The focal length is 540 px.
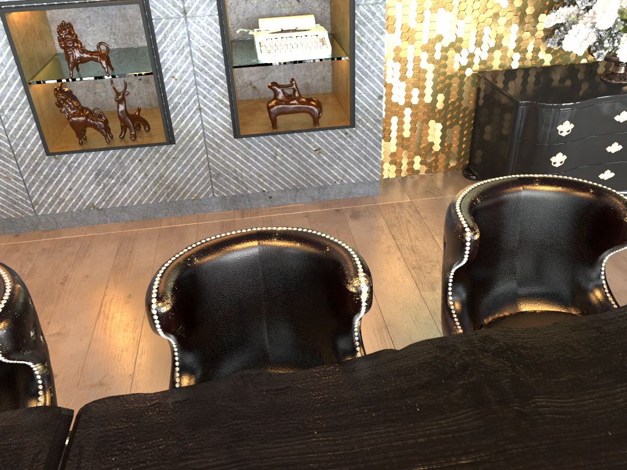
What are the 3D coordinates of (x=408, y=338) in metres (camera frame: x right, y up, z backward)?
(0.45, -0.51, -2.54)

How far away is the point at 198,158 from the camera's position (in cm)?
336

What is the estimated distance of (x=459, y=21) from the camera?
341cm

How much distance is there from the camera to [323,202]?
365cm

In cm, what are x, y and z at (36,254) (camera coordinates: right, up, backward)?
(-166, -15, -326)

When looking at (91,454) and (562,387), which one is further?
(562,387)

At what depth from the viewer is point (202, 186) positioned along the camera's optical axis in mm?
3463

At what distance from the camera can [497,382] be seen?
1121 millimetres

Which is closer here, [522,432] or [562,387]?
[522,432]

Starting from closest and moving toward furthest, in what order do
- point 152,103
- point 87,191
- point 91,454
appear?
point 91,454 < point 87,191 < point 152,103

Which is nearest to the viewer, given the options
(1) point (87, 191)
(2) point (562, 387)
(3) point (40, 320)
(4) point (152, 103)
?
(2) point (562, 387)

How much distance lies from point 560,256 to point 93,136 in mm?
2800

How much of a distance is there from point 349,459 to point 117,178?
9.15 ft

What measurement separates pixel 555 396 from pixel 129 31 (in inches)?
131

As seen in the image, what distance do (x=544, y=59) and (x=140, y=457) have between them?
11.7ft

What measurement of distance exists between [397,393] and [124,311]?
2.03 m

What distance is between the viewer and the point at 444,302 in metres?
1.50

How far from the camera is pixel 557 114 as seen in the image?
3040 millimetres

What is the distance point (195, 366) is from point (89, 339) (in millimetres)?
1534

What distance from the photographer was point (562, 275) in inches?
61.0

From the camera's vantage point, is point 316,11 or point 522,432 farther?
point 316,11

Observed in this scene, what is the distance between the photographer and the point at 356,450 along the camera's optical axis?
39.3 inches

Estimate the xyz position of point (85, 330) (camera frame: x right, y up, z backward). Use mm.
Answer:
(-1122, -498, -2670)
